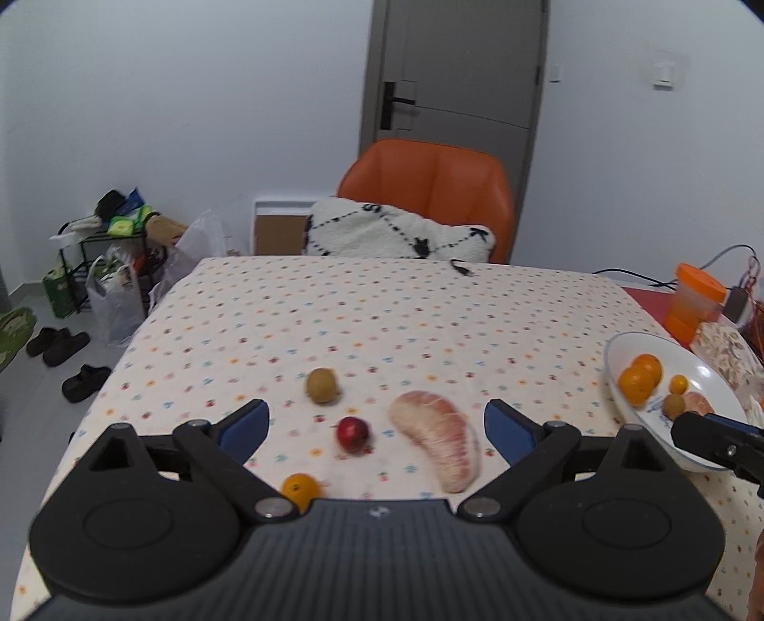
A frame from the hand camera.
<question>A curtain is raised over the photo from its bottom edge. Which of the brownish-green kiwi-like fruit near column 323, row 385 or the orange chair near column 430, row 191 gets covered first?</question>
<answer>the brownish-green kiwi-like fruit</answer>
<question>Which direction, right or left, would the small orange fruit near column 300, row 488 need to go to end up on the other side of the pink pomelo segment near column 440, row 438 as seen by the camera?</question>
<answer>right</answer>
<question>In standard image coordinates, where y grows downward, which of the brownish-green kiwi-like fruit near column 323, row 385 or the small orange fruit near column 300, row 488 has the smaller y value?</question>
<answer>the brownish-green kiwi-like fruit</answer>
